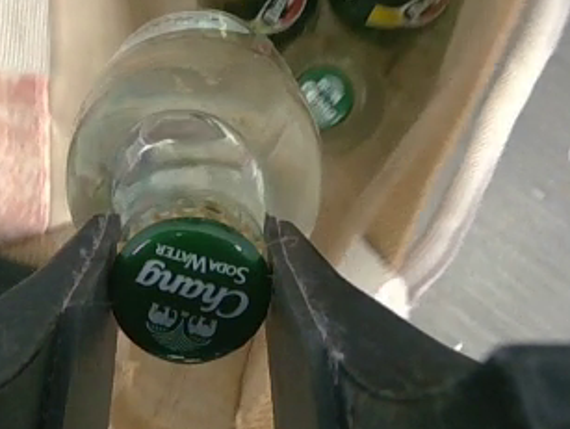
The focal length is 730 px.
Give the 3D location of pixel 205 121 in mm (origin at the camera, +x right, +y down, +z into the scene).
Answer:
(-17, -20, 153)

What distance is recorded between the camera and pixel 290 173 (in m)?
0.166

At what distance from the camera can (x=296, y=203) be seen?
16.9 cm

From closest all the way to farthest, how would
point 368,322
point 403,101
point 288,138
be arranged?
point 368,322, point 288,138, point 403,101

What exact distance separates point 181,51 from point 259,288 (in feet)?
0.278

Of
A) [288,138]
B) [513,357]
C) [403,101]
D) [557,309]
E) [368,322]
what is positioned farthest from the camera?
[557,309]

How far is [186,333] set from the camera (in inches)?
4.81

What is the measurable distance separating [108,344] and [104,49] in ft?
0.924

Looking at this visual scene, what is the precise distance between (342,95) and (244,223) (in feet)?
0.645

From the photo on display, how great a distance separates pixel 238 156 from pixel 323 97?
16.9cm

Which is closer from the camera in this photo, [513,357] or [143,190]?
[513,357]

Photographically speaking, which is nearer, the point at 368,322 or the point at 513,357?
the point at 513,357

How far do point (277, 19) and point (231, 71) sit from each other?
0.200m

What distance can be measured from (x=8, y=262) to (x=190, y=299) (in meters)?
0.167

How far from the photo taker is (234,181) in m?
0.141

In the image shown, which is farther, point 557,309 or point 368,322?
point 557,309

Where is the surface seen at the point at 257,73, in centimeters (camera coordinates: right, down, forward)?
(-0.7, -3.4, 17.2)

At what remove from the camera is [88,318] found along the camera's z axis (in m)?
0.091

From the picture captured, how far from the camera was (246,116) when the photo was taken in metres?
0.160

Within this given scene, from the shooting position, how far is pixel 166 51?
17.0 cm

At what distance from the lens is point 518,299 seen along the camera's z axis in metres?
0.494

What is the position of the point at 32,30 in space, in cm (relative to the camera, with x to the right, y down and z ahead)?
(-10.3, -7.5, 28.2)

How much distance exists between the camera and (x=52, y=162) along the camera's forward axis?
309 mm
